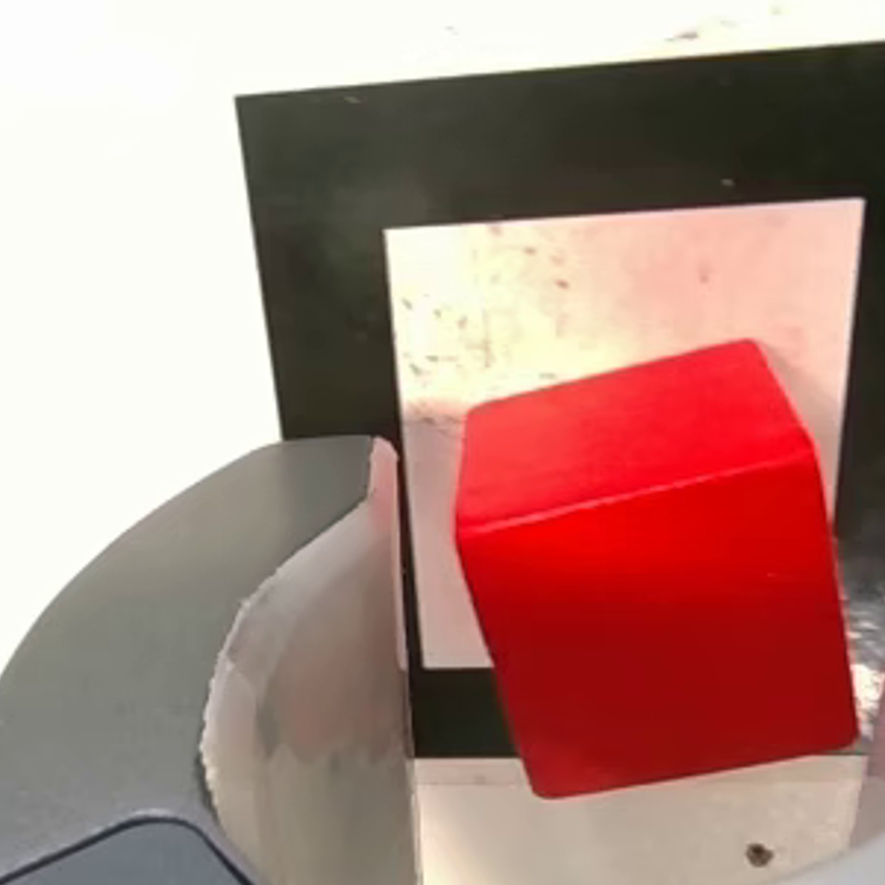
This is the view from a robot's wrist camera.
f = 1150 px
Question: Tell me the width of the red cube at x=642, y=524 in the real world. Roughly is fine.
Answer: 40 mm.

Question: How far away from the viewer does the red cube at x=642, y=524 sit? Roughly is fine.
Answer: 128 mm.

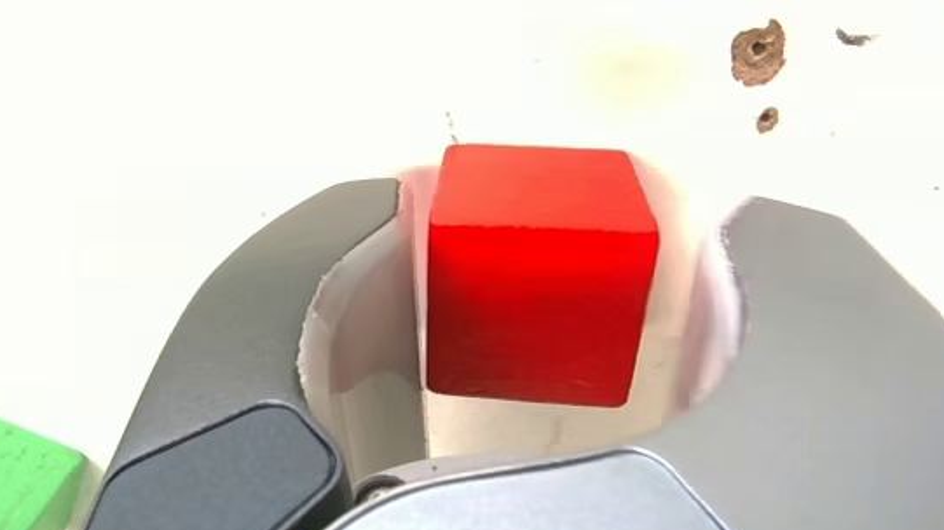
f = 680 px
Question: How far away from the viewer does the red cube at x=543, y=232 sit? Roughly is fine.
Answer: 118 mm.

